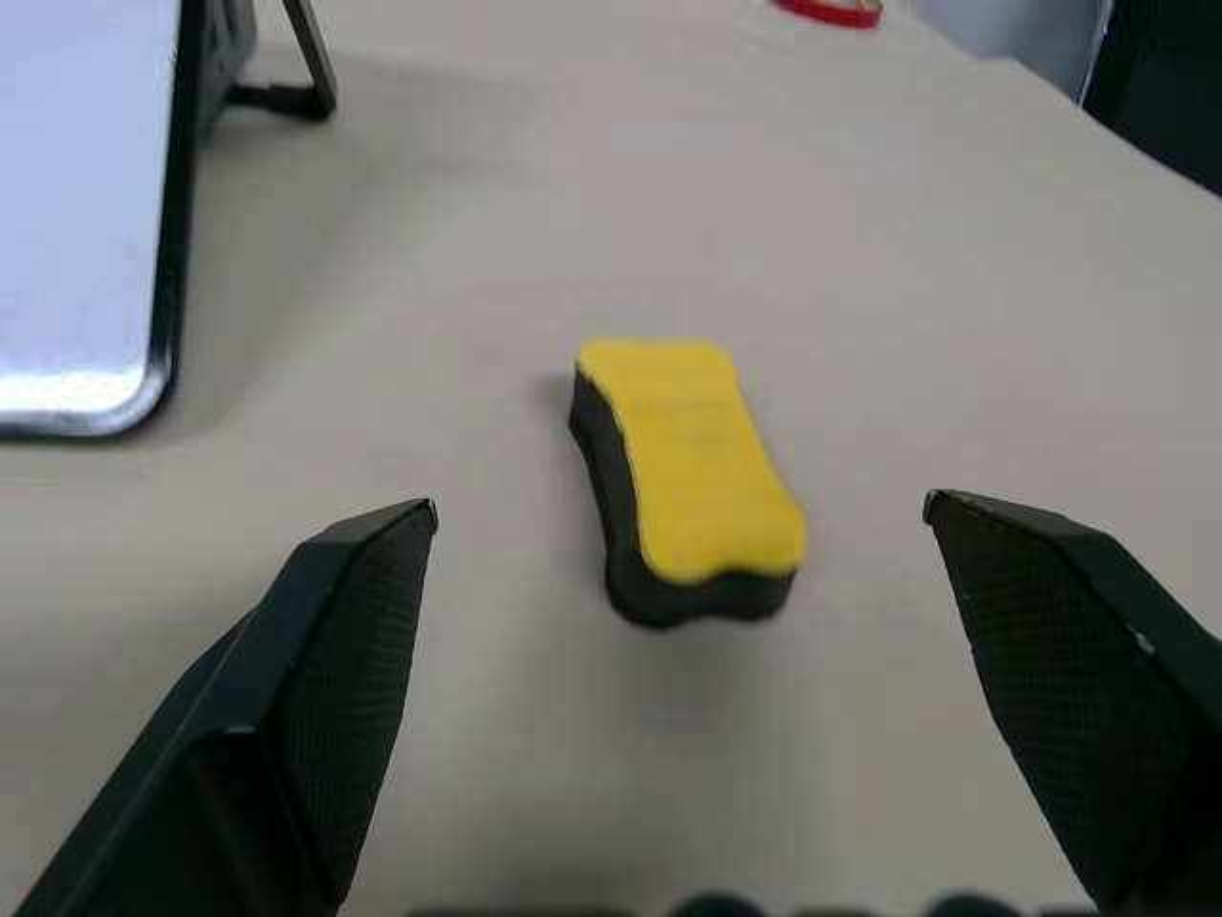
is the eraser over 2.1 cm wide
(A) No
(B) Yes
(B) Yes
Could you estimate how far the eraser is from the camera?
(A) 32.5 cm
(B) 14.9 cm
(B) 14.9 cm
